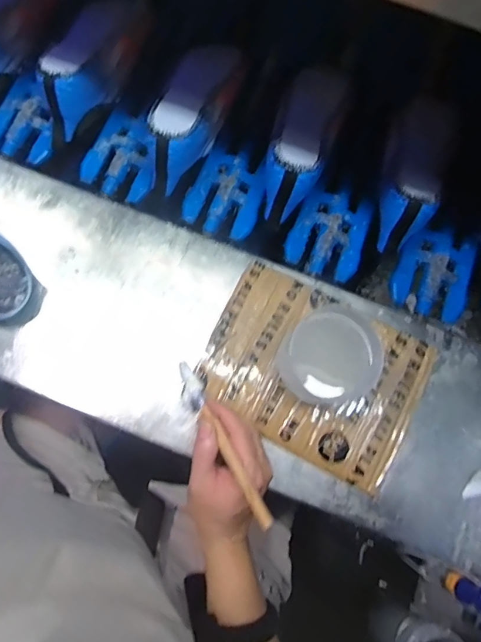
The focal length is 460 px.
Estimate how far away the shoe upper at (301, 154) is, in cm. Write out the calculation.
Opposite edges: (324, 68), (268, 218)
Actual size across the view ≈ 20.0 cm
Size in pixels = √((324 - 268)² + (218 - 68)²) = 160 px
Distance from the camera = focal length × actual size / size in pixels = 460 × 20.0 / 160 = 57.5 cm
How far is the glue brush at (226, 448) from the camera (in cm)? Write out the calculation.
Opposite edges: (179, 363), (266, 531)
Actual size across the view ≈ 17.7 cm
Size in pixels = √((266 - 179)² + (531 - 363)²) = 189 px
Distance from the camera = focal length × actual size / size in pixels = 460 × 17.7 / 189 = 43.1 cm
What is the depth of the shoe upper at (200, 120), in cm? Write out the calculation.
Opposite edges: (238, 49), (165, 195)
Actual size across the view ≈ 20.0 cm
Size in pixels = √((238 - 165)² + (195 - 49)²) = 163 px
Distance from the camera = focal length × actual size / size in pixels = 460 × 20.0 / 163 = 56.4 cm
